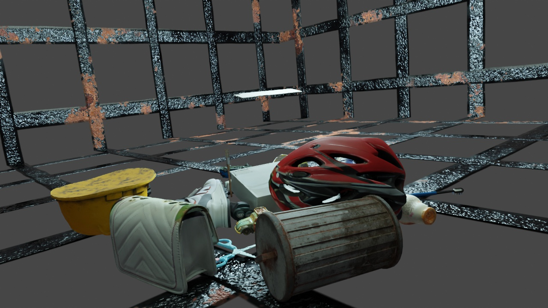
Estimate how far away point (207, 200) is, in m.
0.926
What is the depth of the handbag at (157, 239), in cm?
69.4
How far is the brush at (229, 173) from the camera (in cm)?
116.0
